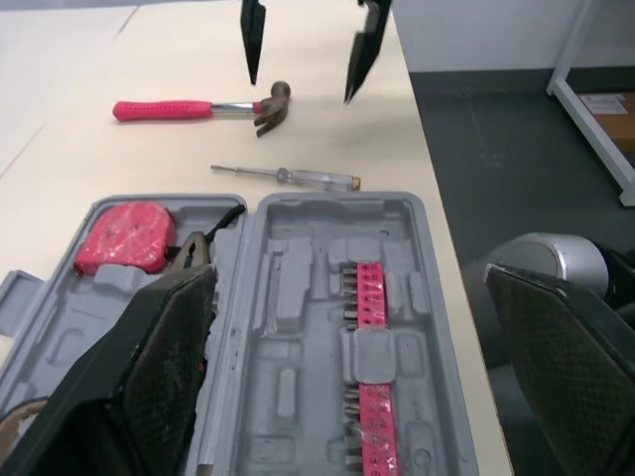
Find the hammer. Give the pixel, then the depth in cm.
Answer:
(201, 106), 38.3 cm

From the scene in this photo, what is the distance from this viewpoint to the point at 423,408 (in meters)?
0.202

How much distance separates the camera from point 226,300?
0.777ft

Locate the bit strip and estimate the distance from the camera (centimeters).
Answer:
(371,300), 23.2 centimeters

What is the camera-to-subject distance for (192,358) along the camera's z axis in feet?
0.269

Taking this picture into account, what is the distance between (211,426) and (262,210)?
0.143 metres

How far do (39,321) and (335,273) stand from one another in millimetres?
182

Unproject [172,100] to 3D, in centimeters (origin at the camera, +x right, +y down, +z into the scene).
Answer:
(-15.9, -15.3, 41.7)

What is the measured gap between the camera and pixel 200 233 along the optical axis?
0.271 meters

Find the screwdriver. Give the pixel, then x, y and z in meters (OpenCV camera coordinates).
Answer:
[287,176], at (-0.027, -0.055, 0.323)

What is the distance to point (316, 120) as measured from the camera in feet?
1.237

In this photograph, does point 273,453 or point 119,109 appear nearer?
point 273,453

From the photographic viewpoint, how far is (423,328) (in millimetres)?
227

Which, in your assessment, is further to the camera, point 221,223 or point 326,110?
point 326,110

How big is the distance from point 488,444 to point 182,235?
23.1 centimetres

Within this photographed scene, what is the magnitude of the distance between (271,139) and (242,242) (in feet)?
0.450

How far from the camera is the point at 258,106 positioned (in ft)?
1.258

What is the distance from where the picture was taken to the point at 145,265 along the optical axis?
259mm

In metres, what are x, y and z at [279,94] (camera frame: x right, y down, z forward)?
(-0.040, -0.146, 0.384)

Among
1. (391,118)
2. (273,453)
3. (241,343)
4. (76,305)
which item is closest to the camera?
(273,453)
